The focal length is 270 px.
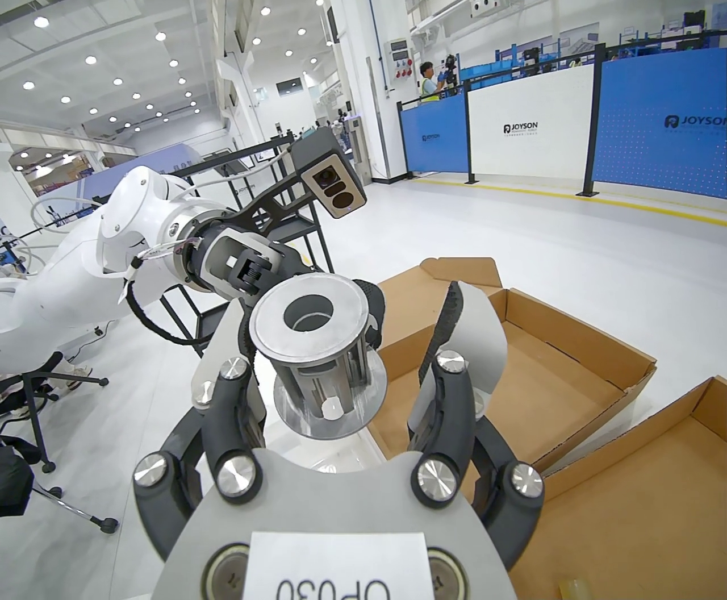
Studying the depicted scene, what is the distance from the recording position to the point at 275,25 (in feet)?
14.262

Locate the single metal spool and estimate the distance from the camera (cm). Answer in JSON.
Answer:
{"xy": [317, 352], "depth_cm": 9.8}

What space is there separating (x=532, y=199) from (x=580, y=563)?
2.910 metres

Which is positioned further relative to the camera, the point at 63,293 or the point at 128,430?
the point at 128,430

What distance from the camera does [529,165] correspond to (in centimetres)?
264.1

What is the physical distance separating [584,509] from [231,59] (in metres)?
6.389

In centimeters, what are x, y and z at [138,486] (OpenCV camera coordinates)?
(-5.0, 4.7, 6.9)

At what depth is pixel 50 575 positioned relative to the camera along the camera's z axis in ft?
3.100

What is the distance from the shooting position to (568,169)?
7.607 ft

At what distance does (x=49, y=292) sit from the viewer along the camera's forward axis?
11.29 inches

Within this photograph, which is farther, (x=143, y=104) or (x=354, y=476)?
(x=143, y=104)

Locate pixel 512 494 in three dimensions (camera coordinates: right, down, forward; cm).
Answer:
(4.2, 4.7, 6.3)

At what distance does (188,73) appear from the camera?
4738 mm

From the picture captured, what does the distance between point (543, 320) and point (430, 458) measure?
0.452 meters

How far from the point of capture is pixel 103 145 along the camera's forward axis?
4748 mm

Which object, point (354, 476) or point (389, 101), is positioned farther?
point (389, 101)

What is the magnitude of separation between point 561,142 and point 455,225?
1253mm

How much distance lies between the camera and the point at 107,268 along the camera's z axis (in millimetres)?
268
